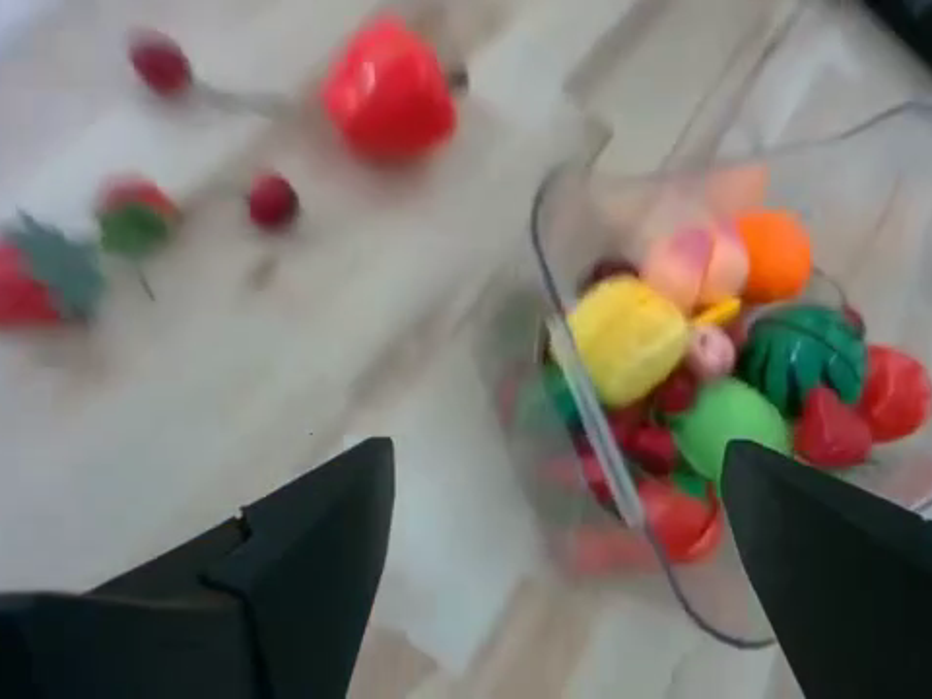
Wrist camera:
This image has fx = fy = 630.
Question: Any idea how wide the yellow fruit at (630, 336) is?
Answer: About 0.047 m.

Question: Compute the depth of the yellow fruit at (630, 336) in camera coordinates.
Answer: I'd say 0.252 m.

